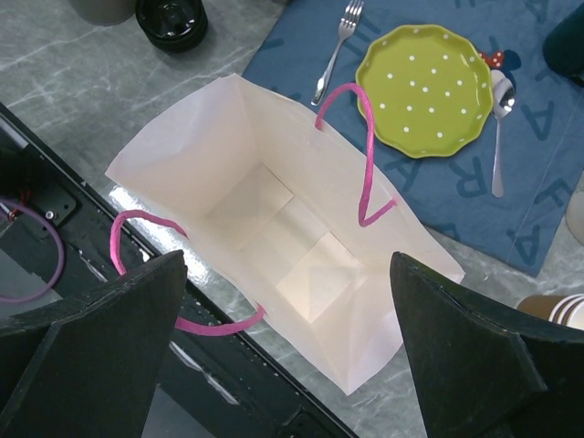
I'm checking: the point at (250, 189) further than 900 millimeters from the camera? no
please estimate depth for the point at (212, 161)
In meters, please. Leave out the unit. 0.337
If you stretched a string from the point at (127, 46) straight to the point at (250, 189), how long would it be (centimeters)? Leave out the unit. 28.0
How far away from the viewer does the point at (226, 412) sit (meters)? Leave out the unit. 0.472
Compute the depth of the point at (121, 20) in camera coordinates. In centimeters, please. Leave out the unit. 52.2
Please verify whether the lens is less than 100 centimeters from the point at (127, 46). yes
